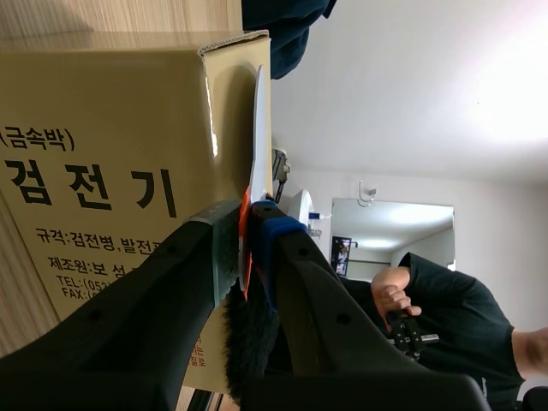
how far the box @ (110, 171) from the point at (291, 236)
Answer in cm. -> Approx. 7.7 centimeters
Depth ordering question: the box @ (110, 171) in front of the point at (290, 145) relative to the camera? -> Yes
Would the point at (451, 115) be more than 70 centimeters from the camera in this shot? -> Yes
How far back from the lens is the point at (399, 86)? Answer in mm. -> Approx. 1498 millimeters
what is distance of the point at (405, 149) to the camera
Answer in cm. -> Approx. 206.1 centimeters
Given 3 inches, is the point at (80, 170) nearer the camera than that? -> No
